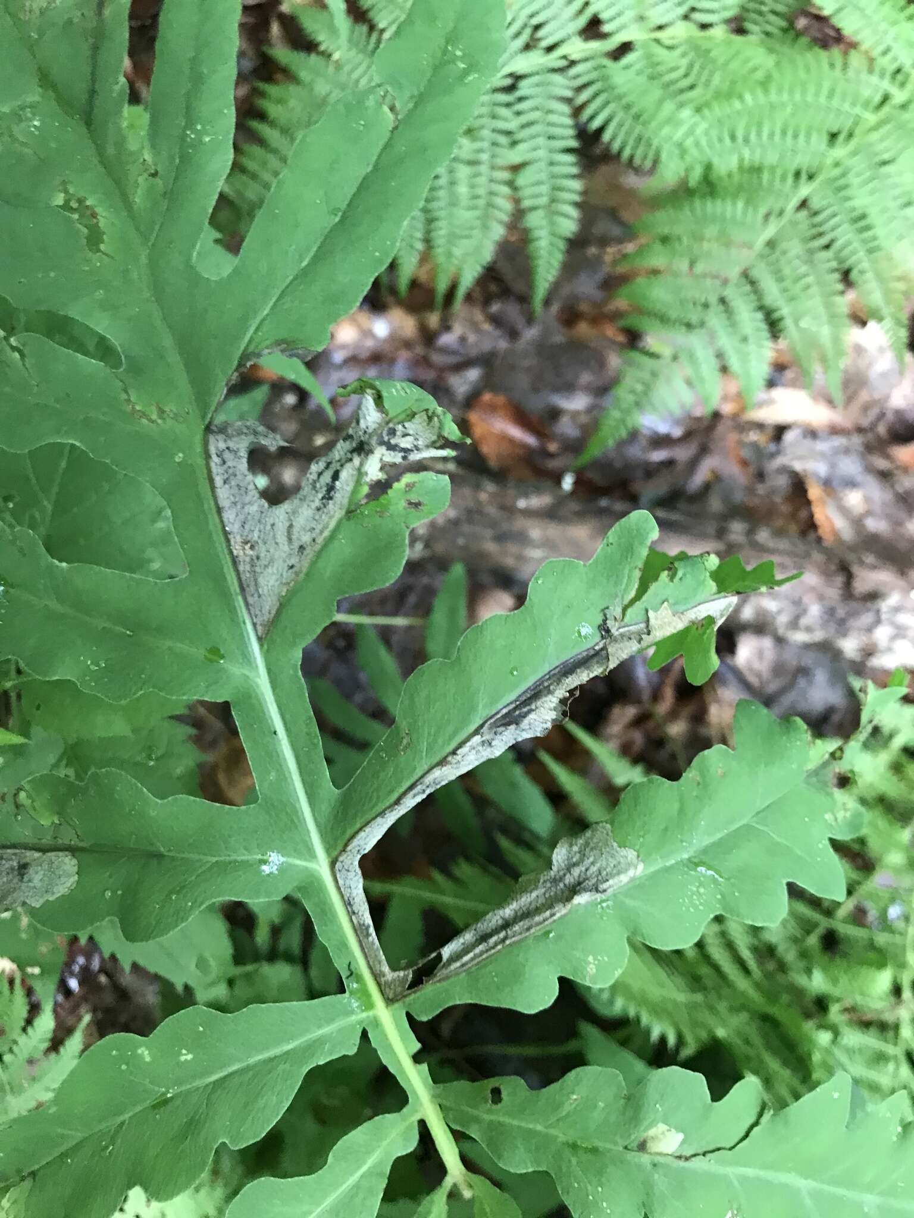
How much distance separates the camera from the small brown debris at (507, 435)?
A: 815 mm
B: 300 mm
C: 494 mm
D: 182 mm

C

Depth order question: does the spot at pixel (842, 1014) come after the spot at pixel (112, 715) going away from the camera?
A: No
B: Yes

B

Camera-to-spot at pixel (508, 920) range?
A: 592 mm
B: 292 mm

B

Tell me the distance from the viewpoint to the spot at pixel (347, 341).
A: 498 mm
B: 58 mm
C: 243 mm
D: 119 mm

A

